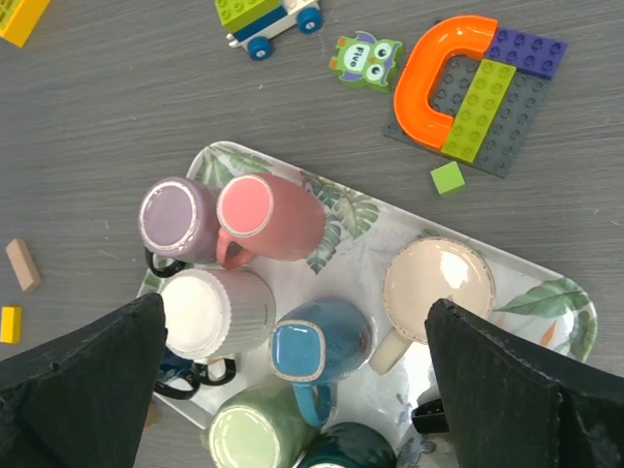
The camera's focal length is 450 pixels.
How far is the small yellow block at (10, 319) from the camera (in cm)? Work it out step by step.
Real span ~ 5.1 cm
Endpoints: (9, 343), (12, 307)
Apparent span = sqrt((12 - 9)**2 + (343 - 307)**2) = 36 px
Depth = focal length * real span / apparent span = 450 * 5.1 / 36 = 63.8 cm
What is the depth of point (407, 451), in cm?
37.2
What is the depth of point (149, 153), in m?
0.574
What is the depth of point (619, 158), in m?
0.389
